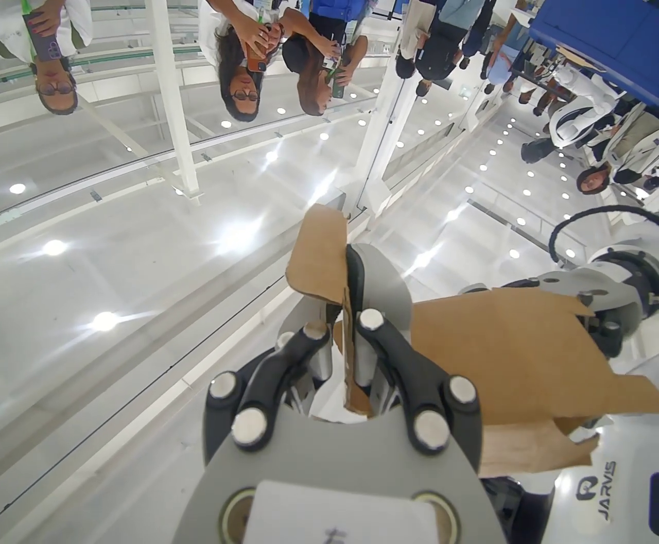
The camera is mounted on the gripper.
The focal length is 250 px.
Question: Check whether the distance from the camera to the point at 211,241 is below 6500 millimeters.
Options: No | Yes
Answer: Yes

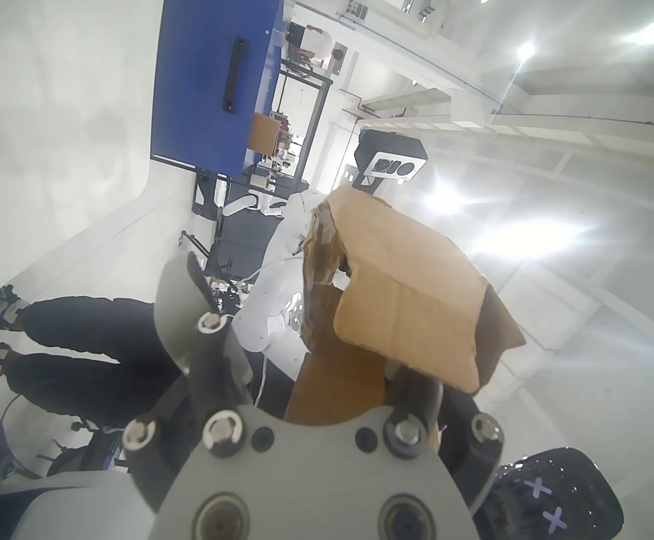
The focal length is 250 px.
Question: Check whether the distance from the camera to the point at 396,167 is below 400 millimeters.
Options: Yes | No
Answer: Yes

